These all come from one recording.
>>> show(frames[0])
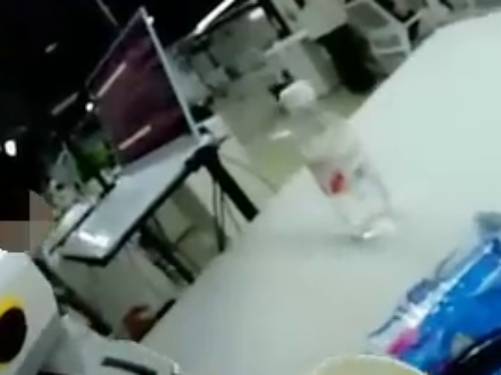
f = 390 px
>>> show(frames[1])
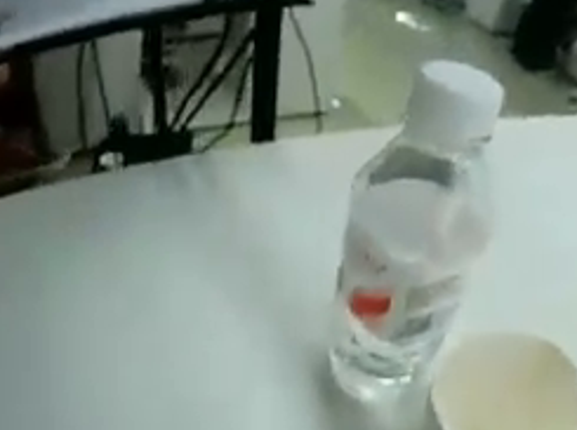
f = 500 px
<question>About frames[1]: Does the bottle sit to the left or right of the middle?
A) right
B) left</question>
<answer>A</answer>
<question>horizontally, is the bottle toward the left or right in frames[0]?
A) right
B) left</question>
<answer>A</answer>
